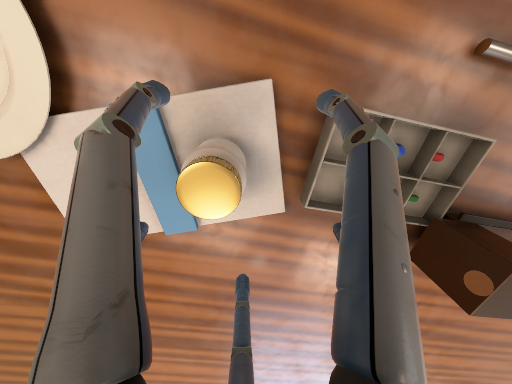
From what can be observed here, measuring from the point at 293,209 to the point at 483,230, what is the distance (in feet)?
0.901

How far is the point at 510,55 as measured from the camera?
21.8 cm

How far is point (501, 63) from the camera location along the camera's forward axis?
0.234m

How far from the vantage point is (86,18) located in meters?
0.196

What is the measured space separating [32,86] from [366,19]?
1.204ft

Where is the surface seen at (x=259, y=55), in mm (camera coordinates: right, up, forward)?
(4, 155, 217)

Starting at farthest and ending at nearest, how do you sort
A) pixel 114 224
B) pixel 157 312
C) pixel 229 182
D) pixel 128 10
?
pixel 157 312 → pixel 128 10 → pixel 229 182 → pixel 114 224

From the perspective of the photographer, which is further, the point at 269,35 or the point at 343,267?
the point at 269,35

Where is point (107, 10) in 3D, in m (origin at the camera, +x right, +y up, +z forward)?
(-0.151, 0.184, 0.194)

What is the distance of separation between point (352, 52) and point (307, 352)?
2.064 ft

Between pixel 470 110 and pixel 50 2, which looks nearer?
pixel 50 2

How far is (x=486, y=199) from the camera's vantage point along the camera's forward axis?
0.318m

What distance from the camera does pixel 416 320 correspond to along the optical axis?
0.037m

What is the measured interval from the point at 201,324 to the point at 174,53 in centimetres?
48.7

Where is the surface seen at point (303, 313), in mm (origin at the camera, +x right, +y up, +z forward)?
(104, -266, 419)

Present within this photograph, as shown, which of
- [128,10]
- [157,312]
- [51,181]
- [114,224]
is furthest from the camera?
[157,312]

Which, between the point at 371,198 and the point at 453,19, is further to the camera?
the point at 453,19

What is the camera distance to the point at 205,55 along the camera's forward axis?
0.215 metres

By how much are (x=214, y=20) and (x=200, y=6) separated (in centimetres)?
1.7

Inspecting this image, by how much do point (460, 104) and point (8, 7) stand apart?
507 mm

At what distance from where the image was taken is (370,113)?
0.228m

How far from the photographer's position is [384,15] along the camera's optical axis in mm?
208

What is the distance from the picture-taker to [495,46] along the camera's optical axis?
0.213m
